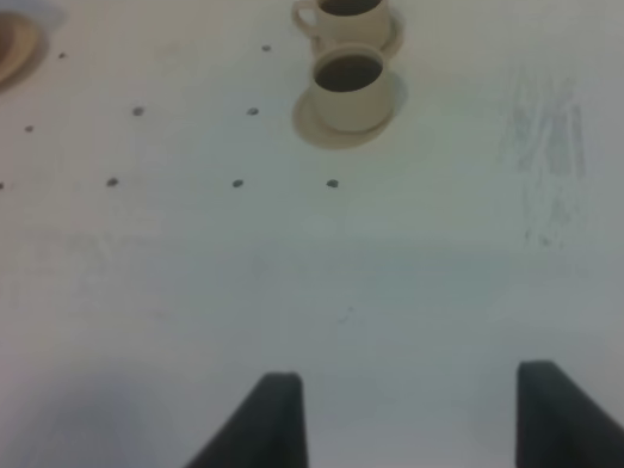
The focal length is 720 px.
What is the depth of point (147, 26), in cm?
61.3
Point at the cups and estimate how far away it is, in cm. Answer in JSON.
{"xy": [350, 6], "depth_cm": 55.0}
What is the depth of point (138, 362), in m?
0.398
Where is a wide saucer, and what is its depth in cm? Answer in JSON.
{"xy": [12, 44], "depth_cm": 59.8}
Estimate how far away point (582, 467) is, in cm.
8.5
